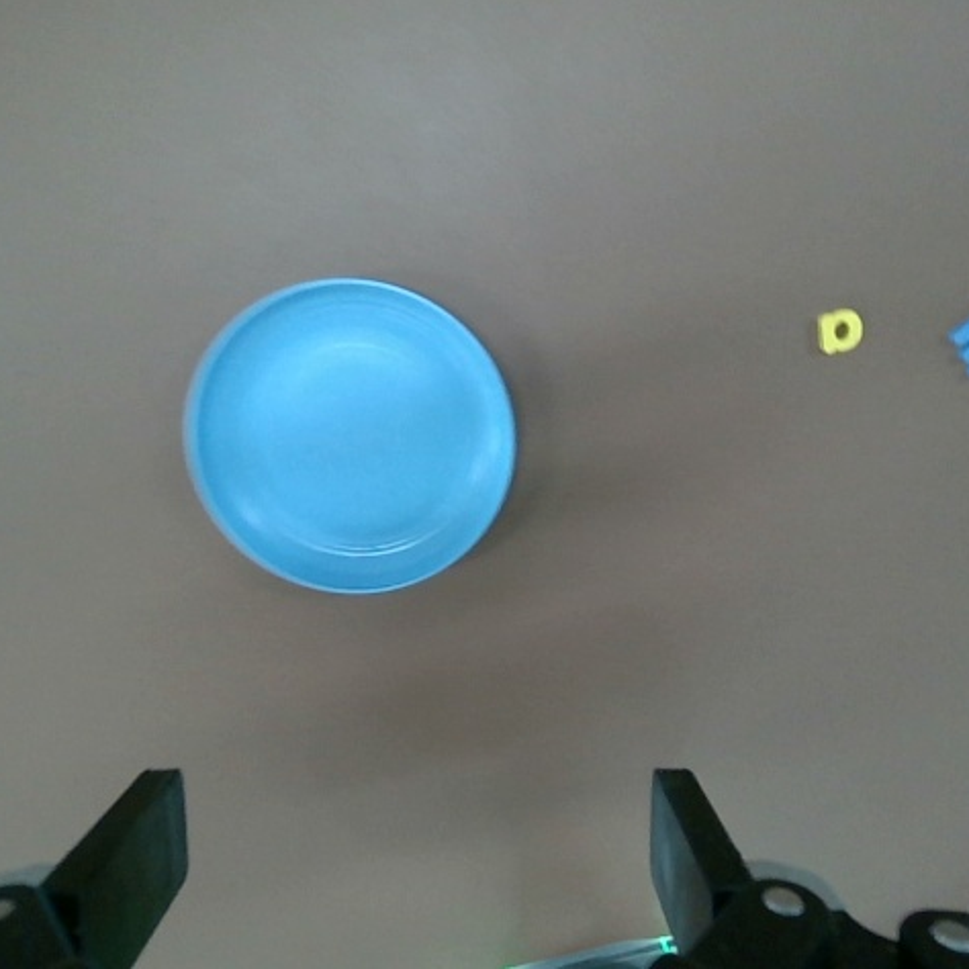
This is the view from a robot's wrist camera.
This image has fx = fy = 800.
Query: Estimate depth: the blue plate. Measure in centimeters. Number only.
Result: 49.4
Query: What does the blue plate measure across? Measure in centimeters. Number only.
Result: 19.7
